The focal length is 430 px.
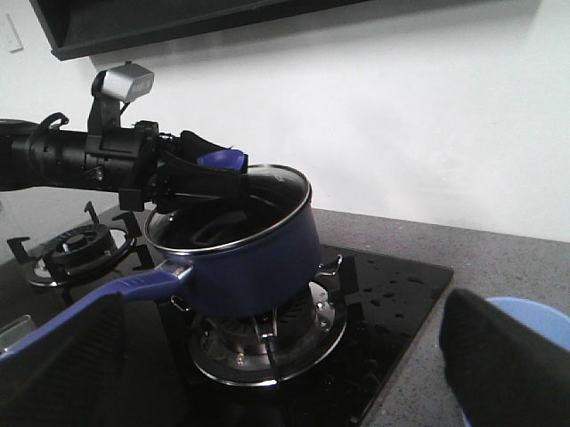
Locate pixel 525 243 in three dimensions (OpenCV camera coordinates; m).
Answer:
(0.292, 0.048, 0.542)

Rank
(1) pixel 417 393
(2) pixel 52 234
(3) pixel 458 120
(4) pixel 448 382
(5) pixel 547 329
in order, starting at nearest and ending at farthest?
1. (4) pixel 448 382
2. (5) pixel 547 329
3. (1) pixel 417 393
4. (3) pixel 458 120
5. (2) pixel 52 234

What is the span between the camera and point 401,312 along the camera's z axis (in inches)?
18.40

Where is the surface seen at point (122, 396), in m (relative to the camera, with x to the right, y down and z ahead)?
(-0.167, 0.194, 0.443)

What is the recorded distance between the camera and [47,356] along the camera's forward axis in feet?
0.247

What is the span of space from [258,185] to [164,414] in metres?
0.247

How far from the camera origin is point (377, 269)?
21.49 inches

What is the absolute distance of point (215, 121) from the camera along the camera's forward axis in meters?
0.810

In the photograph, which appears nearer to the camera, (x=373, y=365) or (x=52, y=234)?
(x=373, y=365)

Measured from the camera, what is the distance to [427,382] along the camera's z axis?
0.390 m

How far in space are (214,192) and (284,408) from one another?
0.201 metres

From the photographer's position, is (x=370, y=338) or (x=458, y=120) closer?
(x=370, y=338)

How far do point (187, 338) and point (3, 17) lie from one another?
3.602 feet

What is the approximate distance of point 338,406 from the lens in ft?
1.243

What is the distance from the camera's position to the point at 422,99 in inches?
21.70

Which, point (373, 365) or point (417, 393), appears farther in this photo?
point (373, 365)

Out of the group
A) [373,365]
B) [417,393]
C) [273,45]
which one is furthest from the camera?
[273,45]

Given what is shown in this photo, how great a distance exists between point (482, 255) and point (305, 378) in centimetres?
27.2

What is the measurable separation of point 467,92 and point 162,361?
462mm

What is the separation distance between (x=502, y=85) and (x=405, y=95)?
114 mm

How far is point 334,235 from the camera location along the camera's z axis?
2.140ft

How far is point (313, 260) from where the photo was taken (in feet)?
1.436

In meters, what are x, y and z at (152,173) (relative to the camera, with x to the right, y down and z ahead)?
(-0.116, -0.026, 0.372)
